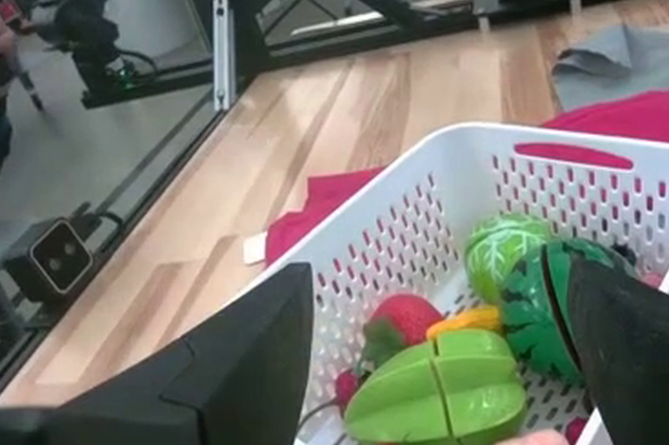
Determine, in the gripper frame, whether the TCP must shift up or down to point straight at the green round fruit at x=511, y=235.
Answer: down
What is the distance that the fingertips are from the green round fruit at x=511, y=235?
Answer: 18.2 centimeters
